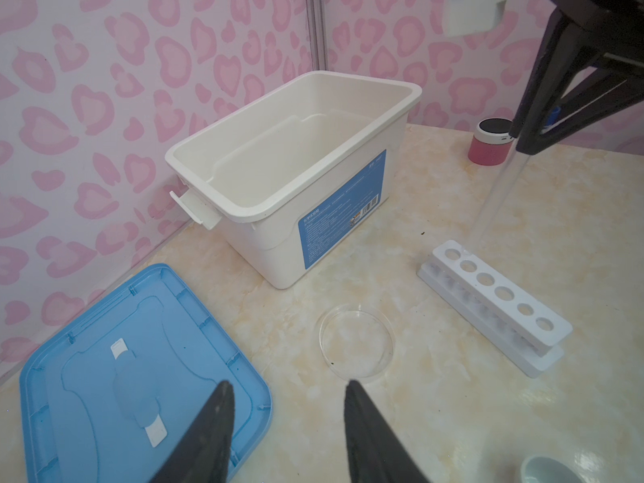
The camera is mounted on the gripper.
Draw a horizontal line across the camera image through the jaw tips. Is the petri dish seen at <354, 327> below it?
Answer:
No.
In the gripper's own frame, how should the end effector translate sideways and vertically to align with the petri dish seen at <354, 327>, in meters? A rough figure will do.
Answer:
Right 0.09 meters / down 0.17 meters.
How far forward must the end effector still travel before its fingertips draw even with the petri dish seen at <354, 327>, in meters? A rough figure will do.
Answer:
0.21 meters.
